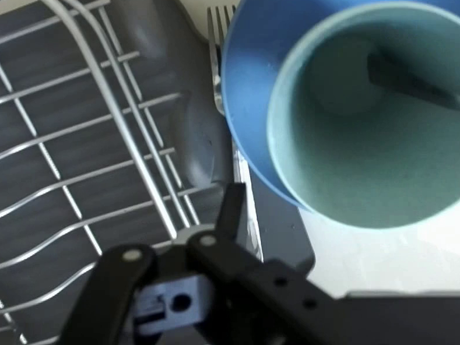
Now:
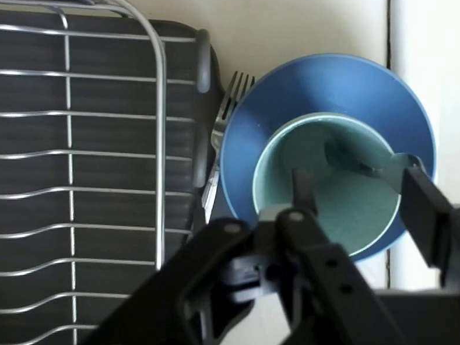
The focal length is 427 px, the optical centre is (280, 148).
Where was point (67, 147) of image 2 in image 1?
[57, 179]
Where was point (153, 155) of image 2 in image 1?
[150, 154]
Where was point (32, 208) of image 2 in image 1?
[59, 252]
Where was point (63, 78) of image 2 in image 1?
[11, 102]
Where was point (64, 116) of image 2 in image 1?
[36, 146]
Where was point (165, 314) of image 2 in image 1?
on the gripper
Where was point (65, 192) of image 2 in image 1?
[80, 229]
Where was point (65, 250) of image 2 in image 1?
hidden
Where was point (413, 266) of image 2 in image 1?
out of view
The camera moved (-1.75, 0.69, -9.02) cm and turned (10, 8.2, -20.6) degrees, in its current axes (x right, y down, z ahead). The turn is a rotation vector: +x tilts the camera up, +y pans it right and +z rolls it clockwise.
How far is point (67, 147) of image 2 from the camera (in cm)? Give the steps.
Match in image 1: (57, 179)
Lens distortion: small
Corrected for the turn = (57, 179) rotated by (-10, -8.2, 20.6) degrees = (-40, 159)
Shift in x = -40 − 67 = -107 px
Pixels from centre = -40 − 280 = -320 px
Depth = (focal length × move right − pixels from centre × move ahead) / shift = (427 × (-1.75) − (-320) × (-9.02)) / (-107) = (-747.25 − 2886.4) / (-107) = -3633.65 / (-107) = 34.0 cm
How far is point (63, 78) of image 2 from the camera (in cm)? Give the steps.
Match in image 1: (11, 102)
Lens distortion: small
Corrected for the turn = (11, 102) rotated by (-10, -8.2, 20.6) degrees = (-50, 64)
Shift in x = -50 − 63 = -113 px
Pixels from centre = -50 − 280 = -330 px
Depth = (focal length × move right − pixels from centre × move ahead) / shift = (427 × (-1.75) − (-330) × (-9.02)) / (-113) = (-747.25 − 2976.6) / (-113) = -3723.85 / (-113) = 33.0 cm
